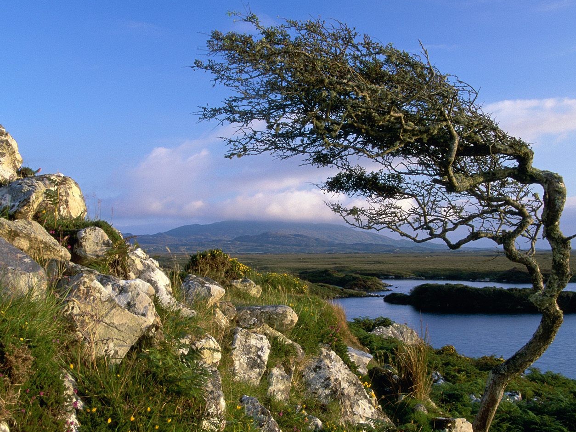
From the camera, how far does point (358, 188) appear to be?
12268 mm

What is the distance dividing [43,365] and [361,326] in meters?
13.8

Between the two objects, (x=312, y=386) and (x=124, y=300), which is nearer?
(x=124, y=300)

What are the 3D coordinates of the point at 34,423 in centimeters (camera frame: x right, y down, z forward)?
(-222, 181, 401)

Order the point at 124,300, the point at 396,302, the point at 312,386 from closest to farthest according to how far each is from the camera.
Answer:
the point at 124,300 < the point at 312,386 < the point at 396,302

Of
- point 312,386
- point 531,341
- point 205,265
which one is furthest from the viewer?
point 205,265

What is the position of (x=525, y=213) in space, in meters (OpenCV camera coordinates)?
(5.44, -0.05, 10.76)

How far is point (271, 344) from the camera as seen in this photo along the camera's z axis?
8.87 m

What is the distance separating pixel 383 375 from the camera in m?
10.8

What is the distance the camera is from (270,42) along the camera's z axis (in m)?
9.59

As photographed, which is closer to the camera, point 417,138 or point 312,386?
point 312,386

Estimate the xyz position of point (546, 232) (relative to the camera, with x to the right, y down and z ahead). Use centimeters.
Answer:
(581, 37, 1053)

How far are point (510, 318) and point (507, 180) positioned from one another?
31.1 m

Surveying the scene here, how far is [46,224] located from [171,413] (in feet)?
13.6

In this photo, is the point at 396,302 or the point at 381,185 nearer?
the point at 381,185

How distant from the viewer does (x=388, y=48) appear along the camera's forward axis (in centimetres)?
999

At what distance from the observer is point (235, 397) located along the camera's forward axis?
6.52 meters

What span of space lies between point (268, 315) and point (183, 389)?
171 inches

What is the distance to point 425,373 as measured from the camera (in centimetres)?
1067

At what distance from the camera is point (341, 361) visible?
374 inches

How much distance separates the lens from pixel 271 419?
6.24m

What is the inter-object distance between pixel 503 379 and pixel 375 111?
21.3 ft

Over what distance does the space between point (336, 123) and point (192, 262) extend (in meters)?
6.14
